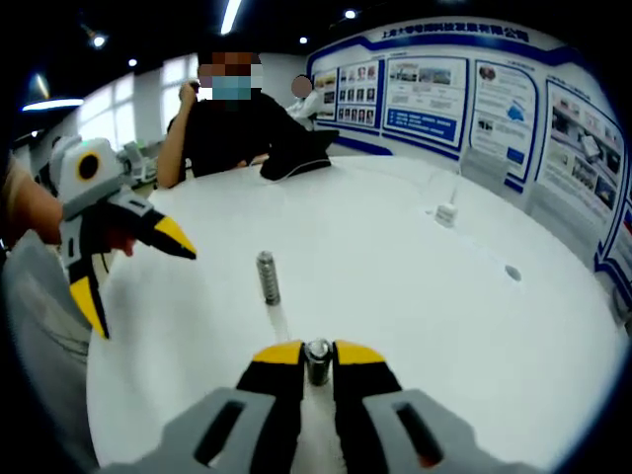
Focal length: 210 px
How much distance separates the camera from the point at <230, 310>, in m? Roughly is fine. 0.18 m
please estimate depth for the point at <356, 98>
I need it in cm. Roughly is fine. 255 cm
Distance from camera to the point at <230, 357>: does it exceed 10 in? no
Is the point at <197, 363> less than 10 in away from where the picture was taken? yes
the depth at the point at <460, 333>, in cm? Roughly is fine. 16 cm
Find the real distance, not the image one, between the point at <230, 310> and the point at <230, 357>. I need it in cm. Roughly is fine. 5 cm
